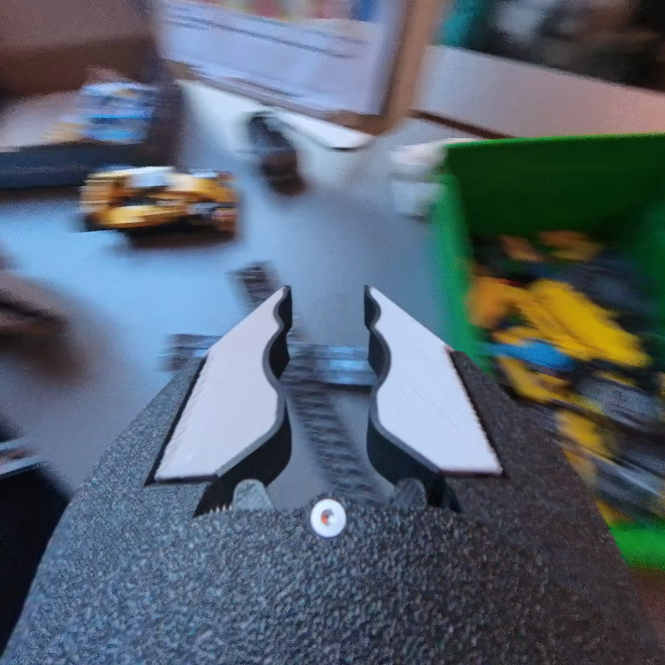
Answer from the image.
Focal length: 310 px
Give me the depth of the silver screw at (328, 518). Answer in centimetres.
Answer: 5.5 centimetres
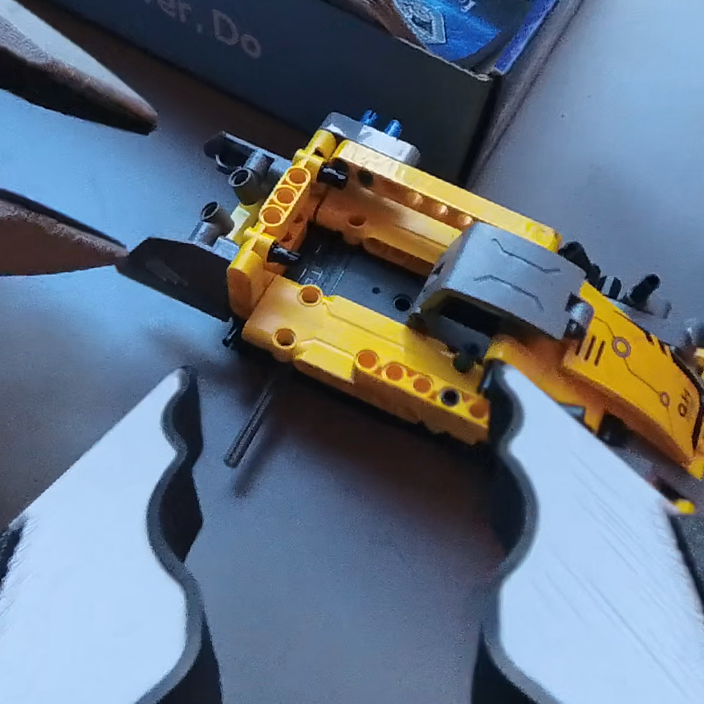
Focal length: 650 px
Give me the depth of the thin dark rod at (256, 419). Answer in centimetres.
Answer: 19.4 centimetres
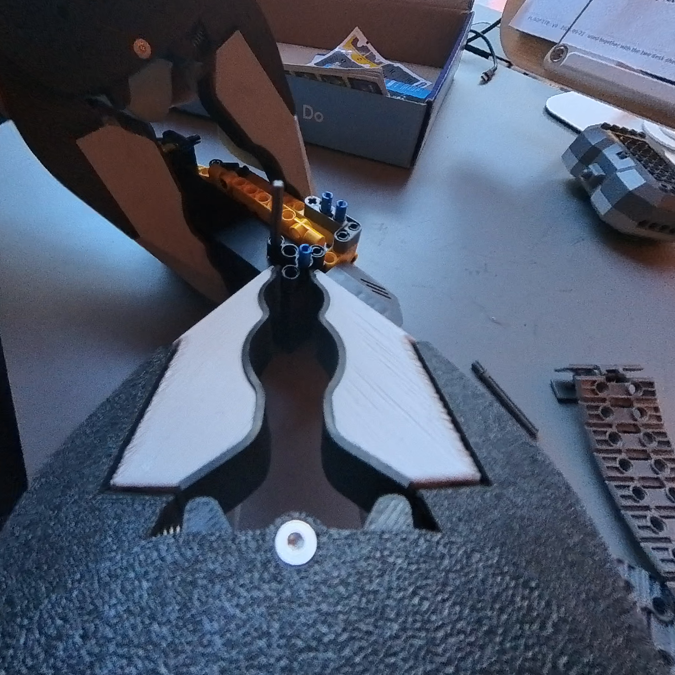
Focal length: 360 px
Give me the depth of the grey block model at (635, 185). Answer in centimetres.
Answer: 25.3 centimetres
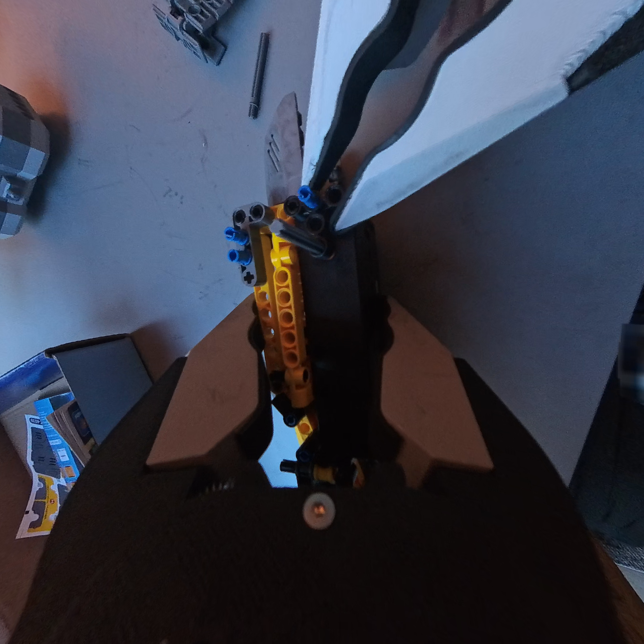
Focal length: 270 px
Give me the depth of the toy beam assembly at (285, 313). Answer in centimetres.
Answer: 11.0 centimetres
